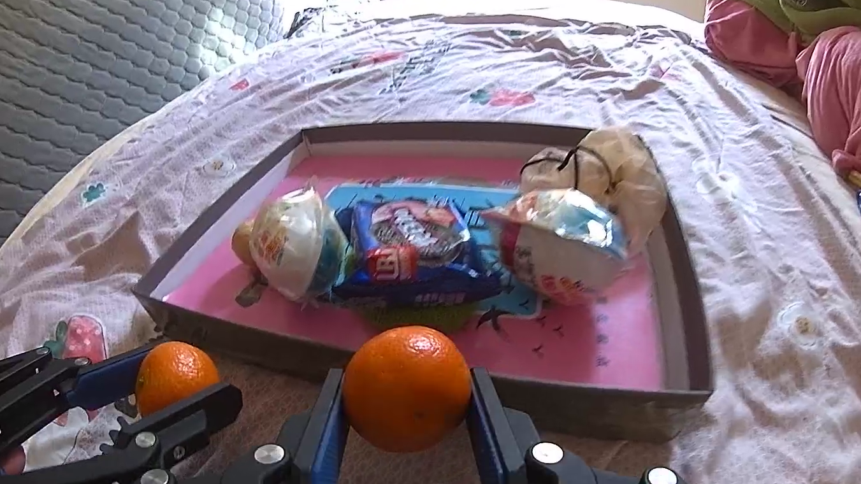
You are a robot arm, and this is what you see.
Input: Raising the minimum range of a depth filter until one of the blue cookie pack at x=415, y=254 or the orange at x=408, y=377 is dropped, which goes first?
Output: The orange.
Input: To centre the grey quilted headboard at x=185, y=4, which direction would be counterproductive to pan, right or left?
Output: Right.
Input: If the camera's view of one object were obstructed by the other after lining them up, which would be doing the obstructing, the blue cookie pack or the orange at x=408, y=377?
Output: The orange.
